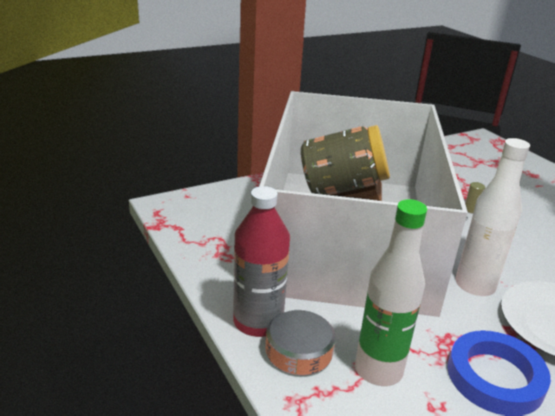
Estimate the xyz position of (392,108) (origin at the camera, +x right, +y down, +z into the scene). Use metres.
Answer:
(0.209, -0.181, 1.021)

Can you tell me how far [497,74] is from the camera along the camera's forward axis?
2619 millimetres

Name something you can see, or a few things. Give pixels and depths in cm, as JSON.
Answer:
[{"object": "jar", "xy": [344, 160], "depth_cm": 75.9}, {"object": "bottle", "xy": [260, 265], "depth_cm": 66.5}]

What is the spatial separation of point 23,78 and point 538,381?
175.06 inches

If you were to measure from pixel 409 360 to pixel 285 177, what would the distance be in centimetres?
46.9

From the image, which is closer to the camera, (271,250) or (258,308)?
(271,250)

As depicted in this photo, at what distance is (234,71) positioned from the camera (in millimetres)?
4716

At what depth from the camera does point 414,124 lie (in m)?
1.031

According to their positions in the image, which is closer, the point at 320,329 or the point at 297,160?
the point at 320,329

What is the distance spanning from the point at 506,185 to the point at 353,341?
0.289 m

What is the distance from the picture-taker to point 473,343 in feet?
2.300

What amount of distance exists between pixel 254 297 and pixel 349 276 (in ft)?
0.473

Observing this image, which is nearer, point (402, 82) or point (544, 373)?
point (544, 373)

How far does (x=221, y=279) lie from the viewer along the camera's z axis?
0.822 m

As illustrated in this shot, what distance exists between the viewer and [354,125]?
104.7cm

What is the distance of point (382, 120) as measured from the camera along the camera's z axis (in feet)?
3.395

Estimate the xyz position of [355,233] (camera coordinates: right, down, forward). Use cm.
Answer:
(10.1, 3.3, 72.5)

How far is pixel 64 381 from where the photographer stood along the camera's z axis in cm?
183.1
